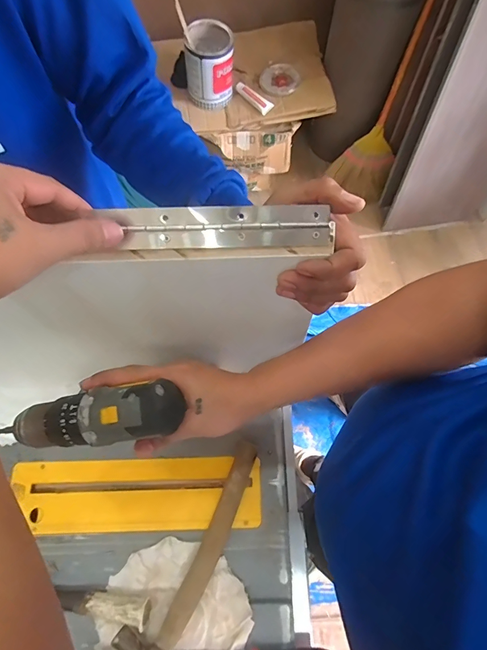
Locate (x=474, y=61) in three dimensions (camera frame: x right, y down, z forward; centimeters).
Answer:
(78.5, -89.3, 126.4)

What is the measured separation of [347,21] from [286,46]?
262 millimetres

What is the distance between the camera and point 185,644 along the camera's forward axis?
46.4 centimetres

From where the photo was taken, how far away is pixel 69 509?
0.523 metres

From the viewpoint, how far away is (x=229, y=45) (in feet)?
4.057

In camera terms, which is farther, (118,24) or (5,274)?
(118,24)

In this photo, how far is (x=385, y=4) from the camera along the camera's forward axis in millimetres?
1261

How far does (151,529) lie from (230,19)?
1.763 m

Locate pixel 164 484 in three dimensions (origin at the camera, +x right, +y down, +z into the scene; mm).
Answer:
(-114, 229, 535)

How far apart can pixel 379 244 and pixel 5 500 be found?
165.5cm

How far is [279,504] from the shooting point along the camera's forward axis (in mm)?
529

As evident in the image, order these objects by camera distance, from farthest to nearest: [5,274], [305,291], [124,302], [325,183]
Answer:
[124,302] > [305,291] > [325,183] > [5,274]

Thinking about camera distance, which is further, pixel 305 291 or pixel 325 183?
pixel 305 291

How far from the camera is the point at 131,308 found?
37.6 centimetres

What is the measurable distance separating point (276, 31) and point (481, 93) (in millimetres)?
800

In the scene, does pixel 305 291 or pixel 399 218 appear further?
pixel 399 218

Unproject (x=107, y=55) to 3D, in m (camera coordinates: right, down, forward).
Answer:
(-0.134, -0.265, 0.367)

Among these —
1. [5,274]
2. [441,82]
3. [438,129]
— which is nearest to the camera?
[5,274]

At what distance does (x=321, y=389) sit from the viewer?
379mm

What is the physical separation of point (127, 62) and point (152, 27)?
4.770 feet

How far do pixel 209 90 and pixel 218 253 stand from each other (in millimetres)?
1255

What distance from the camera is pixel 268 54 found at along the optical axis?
4.924ft

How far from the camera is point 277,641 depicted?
0.469 metres
